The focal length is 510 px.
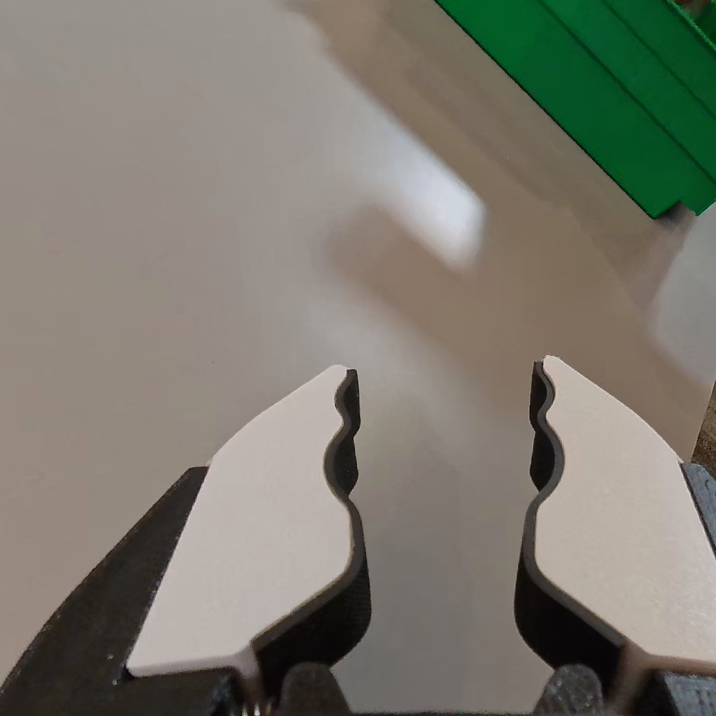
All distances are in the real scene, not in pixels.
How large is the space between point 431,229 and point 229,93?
0.117m

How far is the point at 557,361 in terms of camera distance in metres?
0.116

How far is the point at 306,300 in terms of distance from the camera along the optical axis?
23.5cm

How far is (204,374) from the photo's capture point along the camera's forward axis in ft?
0.670

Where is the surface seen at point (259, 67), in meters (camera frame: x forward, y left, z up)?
(0.297, 0.046, 0.149)

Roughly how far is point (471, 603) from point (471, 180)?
242 millimetres

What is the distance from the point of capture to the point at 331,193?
0.889ft

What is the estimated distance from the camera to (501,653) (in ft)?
0.597

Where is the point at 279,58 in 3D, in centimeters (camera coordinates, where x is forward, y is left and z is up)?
(30.6, 3.7, 15.9)

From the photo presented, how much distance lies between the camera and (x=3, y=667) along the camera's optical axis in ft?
0.483

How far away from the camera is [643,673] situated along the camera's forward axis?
0.173 feet

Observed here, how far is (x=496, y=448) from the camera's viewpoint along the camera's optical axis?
0.228 metres

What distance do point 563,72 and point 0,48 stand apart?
12.47 inches

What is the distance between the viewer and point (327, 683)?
5.7cm

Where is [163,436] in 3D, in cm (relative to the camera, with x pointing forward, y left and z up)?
(18.9, 6.3, -2.8)
